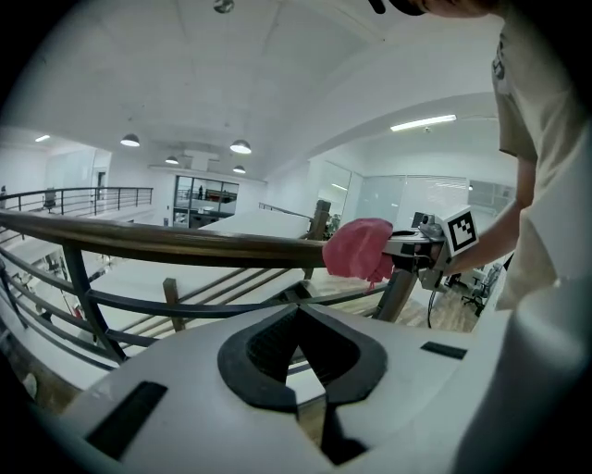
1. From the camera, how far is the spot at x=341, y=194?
12.2 ft
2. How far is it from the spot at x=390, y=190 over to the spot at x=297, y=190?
7.7 ft
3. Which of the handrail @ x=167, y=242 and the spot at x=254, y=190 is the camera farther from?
The spot at x=254, y=190
